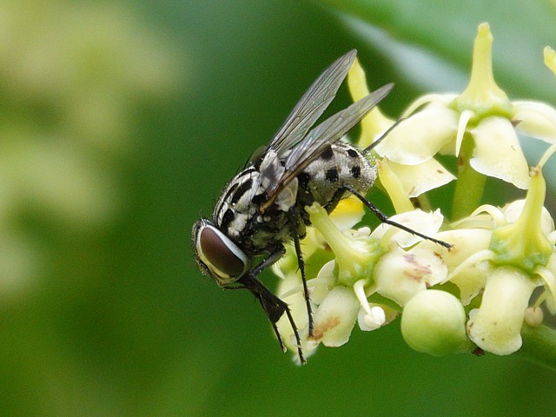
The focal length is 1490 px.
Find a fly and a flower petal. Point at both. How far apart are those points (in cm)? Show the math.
Fly: at (289, 193), depth ≈ 5.9 cm
Flower petal: at (501, 311), depth ≈ 5.1 cm
Offset across the image ≈ 0.8 cm
Depth offset = 5.9 − 5.1 = 0.8 cm
Total distance = √(offset across the image² + depth offset²) = √(0.8² + 0.8²) = 1.1 cm
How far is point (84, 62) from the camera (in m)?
0.078
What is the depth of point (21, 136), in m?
0.076
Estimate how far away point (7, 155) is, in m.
0.075
